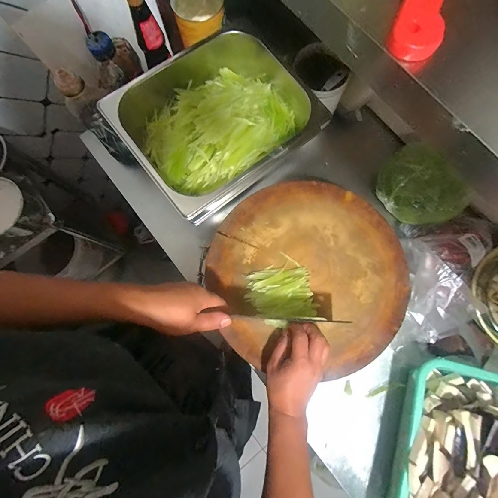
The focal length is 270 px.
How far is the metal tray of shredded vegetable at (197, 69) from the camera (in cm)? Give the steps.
Edges: (144, 171), (283, 64)
Actual size ≈ 32.7 cm
Size in the image = √((283 − 144)² + (171 − 64)²) = 175 px
Depth = focal length × actual size / size in the image = 270 × 32.7 / 175 = 50.5 cm
